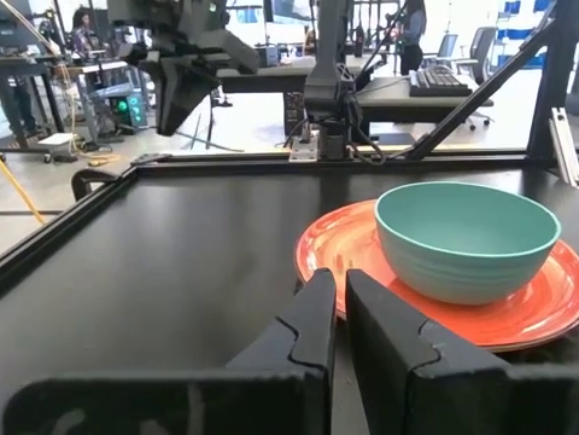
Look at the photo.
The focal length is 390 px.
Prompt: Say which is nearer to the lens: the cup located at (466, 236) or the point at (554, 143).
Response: The cup located at (466, 236)

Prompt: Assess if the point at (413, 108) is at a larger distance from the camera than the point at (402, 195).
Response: Yep

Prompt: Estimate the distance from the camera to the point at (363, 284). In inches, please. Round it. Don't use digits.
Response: Four inches

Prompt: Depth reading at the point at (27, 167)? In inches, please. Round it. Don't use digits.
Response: One hundred forty-four inches

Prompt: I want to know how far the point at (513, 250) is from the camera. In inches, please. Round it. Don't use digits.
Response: Fourteen inches

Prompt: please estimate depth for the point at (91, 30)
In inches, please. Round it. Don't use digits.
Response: One hundred fifty-four inches

